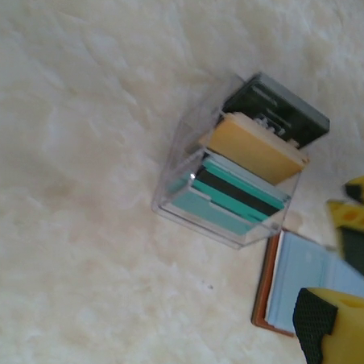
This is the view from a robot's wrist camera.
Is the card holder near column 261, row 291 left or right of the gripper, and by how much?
right by 12.1 centimeters
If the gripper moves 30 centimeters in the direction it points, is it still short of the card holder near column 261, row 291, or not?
no
